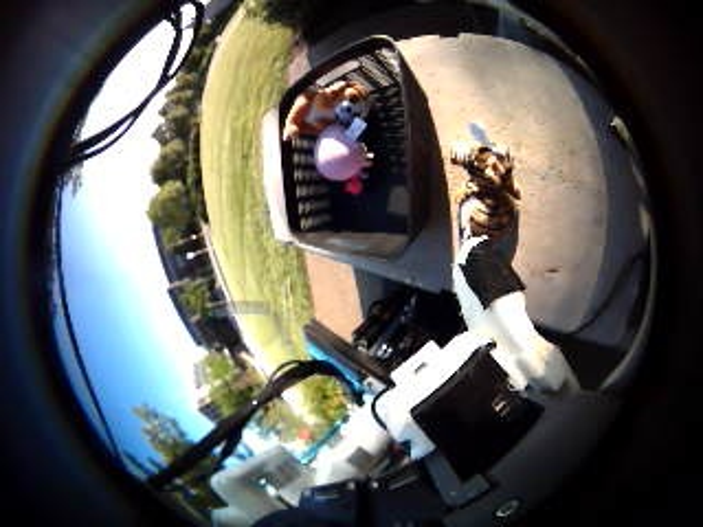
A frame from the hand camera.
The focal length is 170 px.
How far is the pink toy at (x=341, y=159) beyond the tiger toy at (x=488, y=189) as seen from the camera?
Roughly 4.8 inches farther from the camera.

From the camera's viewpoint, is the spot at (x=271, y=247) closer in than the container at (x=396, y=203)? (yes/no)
No.

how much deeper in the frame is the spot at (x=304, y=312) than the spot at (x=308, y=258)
by 18.9 inches

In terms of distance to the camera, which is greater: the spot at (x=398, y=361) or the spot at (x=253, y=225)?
The spot at (x=253, y=225).

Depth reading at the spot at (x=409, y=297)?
20.6 inches or so.

